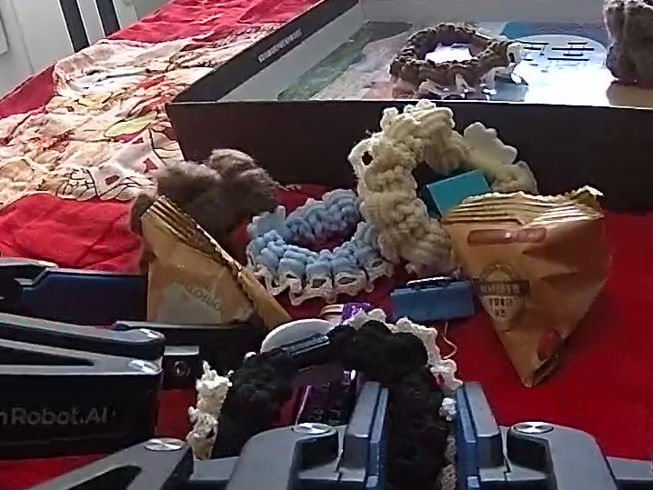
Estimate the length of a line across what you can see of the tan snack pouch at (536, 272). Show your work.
True size ≈ 4.1 cm
Endpoints: (480, 303), (606, 236)
Size in pixels = √((606 − 480)² + (303 − 236)²) = 143 px
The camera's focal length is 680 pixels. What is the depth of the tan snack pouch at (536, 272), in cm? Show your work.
Distance = focal length × true size ÷ size in pixels = 680 × 4.1 ÷ 143 = 19.5 cm
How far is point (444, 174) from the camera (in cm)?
23.9
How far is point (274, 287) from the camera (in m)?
0.231
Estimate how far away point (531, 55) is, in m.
0.385
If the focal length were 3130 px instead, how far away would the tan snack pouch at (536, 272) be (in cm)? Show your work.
Distance = focal length × true size ÷ size in pixels = 3130 × 4.1 ÷ 143 = 89.7 cm
